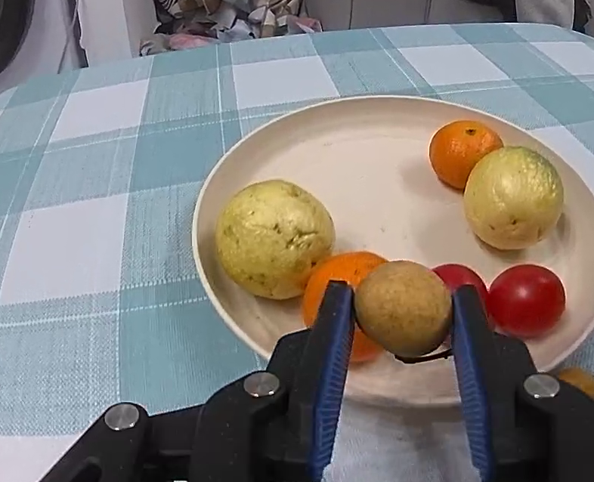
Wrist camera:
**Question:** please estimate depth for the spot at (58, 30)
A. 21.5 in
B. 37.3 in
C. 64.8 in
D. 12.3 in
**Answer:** B

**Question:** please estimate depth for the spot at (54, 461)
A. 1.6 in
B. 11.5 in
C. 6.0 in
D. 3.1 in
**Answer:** C

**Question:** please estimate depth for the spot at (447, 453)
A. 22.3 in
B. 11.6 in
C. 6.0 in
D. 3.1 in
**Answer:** C

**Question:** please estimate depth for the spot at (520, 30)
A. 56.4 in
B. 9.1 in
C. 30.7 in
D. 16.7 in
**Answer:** D

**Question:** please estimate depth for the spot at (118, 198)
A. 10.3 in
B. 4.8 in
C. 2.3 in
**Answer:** A

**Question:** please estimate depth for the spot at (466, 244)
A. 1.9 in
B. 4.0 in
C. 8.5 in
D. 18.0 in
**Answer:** C

